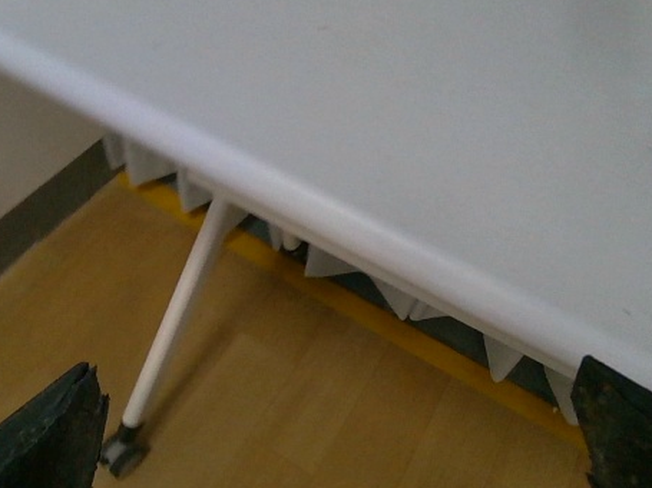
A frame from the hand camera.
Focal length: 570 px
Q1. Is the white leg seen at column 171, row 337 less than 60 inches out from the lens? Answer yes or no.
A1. Yes.

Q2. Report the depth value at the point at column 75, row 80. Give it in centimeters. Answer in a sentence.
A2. From where the picture was taken, the point at column 75, row 80 is about 27.6 centimeters away.

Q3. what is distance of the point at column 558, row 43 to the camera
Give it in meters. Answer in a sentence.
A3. In this image, the depth of the point at column 558, row 43 is roughly 0.390 meters.

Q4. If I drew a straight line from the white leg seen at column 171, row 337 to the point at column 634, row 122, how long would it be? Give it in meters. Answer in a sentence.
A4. The direct distance between the white leg seen at column 171, row 337 and the point at column 634, row 122 works out to 0.521 meters.

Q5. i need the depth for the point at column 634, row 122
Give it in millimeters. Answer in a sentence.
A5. Along the camera's viewing axis, the point at column 634, row 122 is 352 millimeters out.

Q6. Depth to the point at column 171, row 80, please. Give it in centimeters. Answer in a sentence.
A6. The point at column 171, row 80 has a depth from the camera of 28.8 centimeters.

